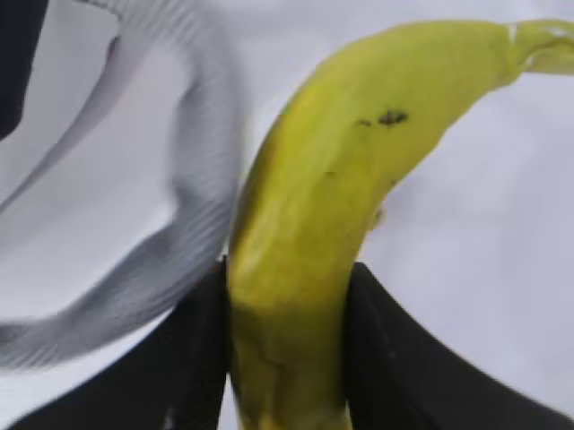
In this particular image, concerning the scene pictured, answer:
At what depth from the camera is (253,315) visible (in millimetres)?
92

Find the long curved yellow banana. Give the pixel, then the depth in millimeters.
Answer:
(314,233), 90 millimeters

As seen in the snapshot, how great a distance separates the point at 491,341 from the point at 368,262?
0.398ft

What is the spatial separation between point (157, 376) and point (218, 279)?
3.7 centimetres

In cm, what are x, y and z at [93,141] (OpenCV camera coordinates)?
(-13.1, -3.8, 29.7)

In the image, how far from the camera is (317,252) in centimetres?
9.1

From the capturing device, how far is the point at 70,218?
29.4cm

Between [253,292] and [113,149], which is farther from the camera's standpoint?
[113,149]

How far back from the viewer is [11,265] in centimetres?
28.9

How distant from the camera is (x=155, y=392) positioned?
64 millimetres

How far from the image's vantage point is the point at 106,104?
0.30 m

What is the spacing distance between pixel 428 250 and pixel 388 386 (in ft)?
0.96

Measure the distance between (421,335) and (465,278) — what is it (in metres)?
0.29

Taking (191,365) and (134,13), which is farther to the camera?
(134,13)

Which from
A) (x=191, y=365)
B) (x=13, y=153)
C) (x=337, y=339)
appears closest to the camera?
(x=191, y=365)

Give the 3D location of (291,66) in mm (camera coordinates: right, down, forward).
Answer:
(2, -98, 328)

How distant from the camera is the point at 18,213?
288 mm

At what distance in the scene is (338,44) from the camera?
1.100 ft
